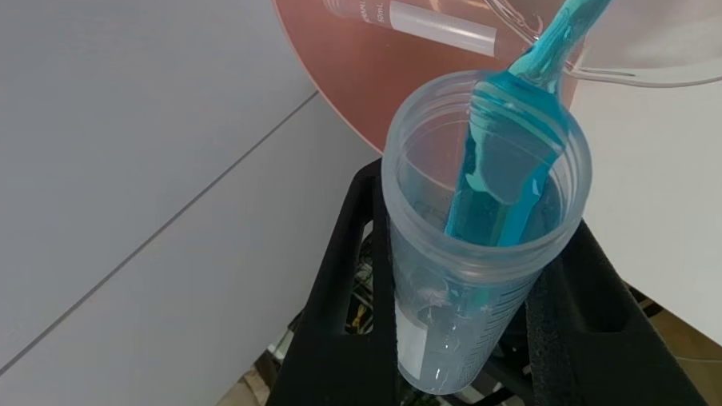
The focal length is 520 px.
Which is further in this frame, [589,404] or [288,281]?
[288,281]

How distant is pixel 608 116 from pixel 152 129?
0.267 m

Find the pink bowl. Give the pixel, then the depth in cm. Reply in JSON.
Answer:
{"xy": [353, 84], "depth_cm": 28.3}

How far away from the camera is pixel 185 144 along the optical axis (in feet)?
1.181

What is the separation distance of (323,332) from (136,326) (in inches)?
15.81

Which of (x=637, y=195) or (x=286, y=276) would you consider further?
(x=286, y=276)

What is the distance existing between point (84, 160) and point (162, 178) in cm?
6.2

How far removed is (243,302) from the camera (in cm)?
56.2

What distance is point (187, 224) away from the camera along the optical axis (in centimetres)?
41.1

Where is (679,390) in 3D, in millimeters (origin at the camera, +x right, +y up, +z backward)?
(43, -25, -65)

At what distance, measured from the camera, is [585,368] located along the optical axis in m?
0.070

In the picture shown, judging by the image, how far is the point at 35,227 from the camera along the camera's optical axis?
11.97 inches

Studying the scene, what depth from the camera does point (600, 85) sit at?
249mm

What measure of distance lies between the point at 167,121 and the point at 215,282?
20.3 centimetres

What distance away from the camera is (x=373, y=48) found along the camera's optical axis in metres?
0.280

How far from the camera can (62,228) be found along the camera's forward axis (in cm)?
32.0

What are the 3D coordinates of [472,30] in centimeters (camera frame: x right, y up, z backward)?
(4.8, 7.3, -21.2)

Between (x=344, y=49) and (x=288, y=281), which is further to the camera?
(x=288, y=281)

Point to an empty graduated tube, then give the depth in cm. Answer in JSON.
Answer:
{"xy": [416, 8], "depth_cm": 22.1}
